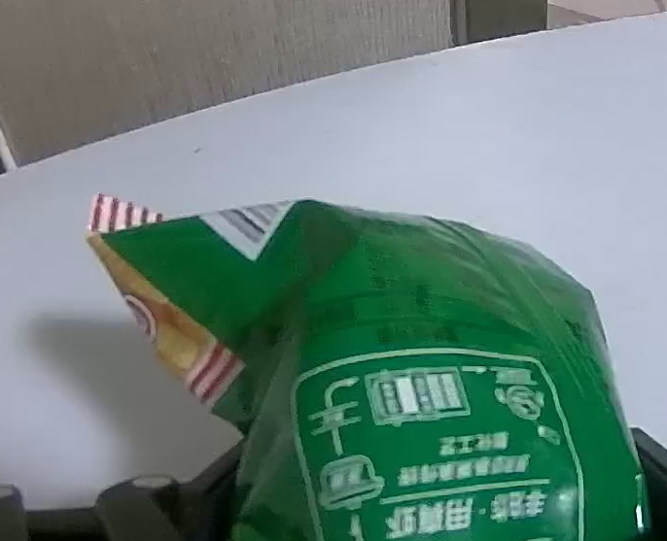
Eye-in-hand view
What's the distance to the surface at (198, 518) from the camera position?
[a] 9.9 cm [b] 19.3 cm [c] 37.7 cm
a
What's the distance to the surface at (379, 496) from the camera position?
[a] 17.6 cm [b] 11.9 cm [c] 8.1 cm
c
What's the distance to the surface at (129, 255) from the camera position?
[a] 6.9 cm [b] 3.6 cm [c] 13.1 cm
c
